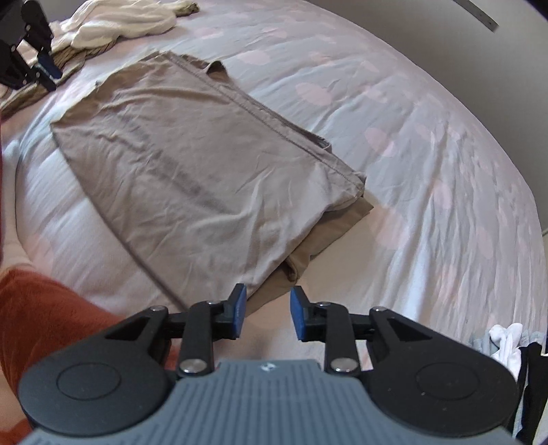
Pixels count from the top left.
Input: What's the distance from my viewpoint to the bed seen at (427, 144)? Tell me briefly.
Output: 17.8 inches.
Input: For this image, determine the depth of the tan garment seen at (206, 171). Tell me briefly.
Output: Around 11.0 inches.
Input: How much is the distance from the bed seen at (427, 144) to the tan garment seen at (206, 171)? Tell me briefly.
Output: Straight line: 18.0 inches.
